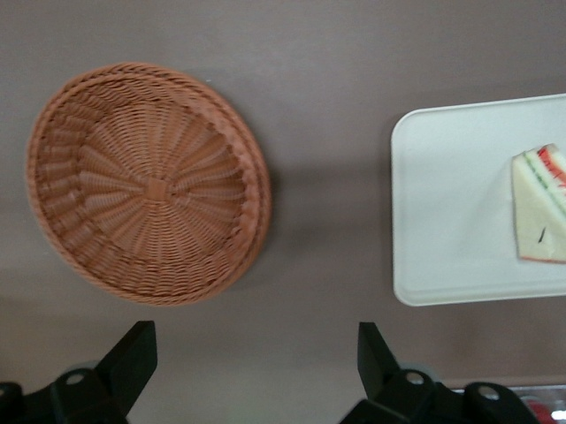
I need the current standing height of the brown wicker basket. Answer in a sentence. It's 6.0 centimeters tall.
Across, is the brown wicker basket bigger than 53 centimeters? no
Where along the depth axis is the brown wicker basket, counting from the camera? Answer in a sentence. That's 43.7 centimeters.
